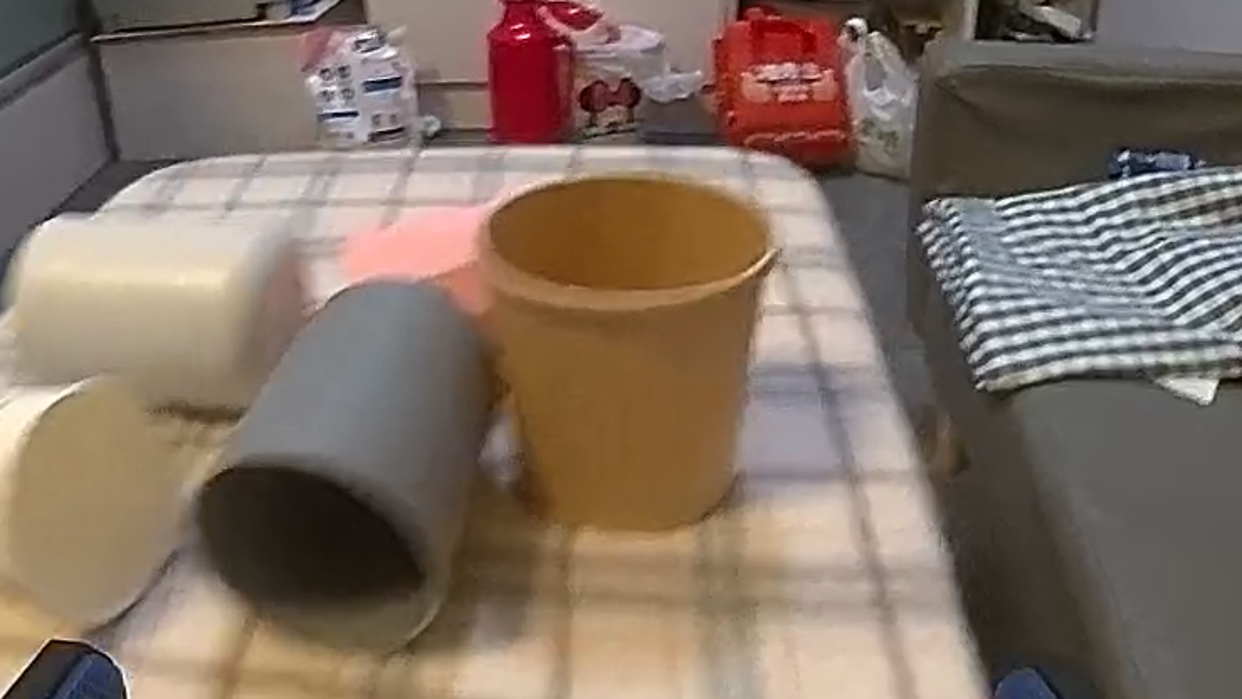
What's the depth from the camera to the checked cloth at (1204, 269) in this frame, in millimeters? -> 773 mm.
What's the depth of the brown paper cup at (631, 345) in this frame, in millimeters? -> 277 mm.
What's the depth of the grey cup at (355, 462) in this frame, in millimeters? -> 250 mm.
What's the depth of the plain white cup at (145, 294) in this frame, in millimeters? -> 343 mm.
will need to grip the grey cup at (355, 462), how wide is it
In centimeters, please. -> 6.6 cm.
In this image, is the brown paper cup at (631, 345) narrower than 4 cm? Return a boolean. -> False
